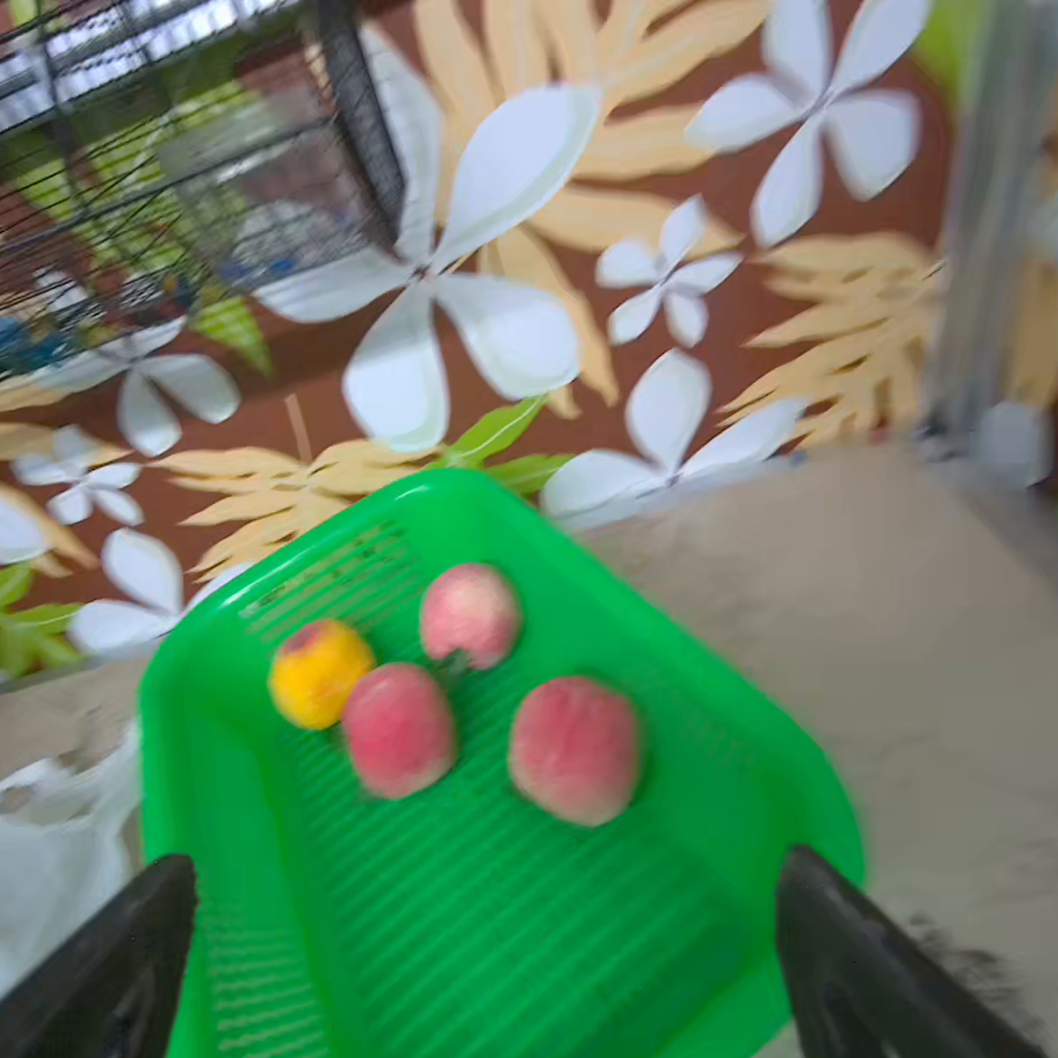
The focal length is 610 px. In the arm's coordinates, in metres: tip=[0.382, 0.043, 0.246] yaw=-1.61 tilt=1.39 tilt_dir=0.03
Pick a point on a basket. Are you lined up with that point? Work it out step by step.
Basket: pixel (437, 933)
Spot straight below the gripper: below the image
Error right in the image ≈ -0.101 m
Error up in the image ≈ 0.089 m
Image right, in the arm's axes = (cos(yaw), sin(yaw)) = (cos(-1.61), sin(-1.61)) = (-0.039, -0.999)
Image up, in the arm's axes = (-sin(yaw), cos(yaw)) = (0.999, -0.039)
Move = error right · image right + error up · image up = -0.101 · (-0.039, -0.999) + 0.089 · (0.999, -0.039) = (0.093, 0.097) m
Target = tip + move = (0.382, 0.043) + (0.093, 0.097) = (0.475, 0.140) m
Distance to move = √(0.093² + 0.097²) = 0.134 m
Lined up (within 0.02 m)? 0.134 ≥ 0.02, so no
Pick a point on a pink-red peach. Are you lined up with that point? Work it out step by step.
Pink-red peach: pixel (468, 621)
Spot straight below the gripper: below the image
Error right in the image ≈ -0.067 m
Error up in the image ≈ 0.240 m
Image right, in the arm's axes = (cos(yaw), sin(yaw)) = (cos(-1.61), sin(-1.61)) = (-0.039, -0.999)
Image up, in the arm's axes = (-sin(yaw), cos(yaw)) = (0.999, -0.039)
Move = error right · image right + error up · image up = -0.067 · (-0.039, -0.999) + 0.240 · (0.999, -0.039) = (0.242, 0.058) m
Target = tip + move = (0.382, 0.043) + (0.242, 0.058) = (0.624, 0.101) m
Distance to move = √(0.242² + 0.058²) = 0.249 m
Lined up (within 0.02 m)? 0.249 ≥ 0.02, so no
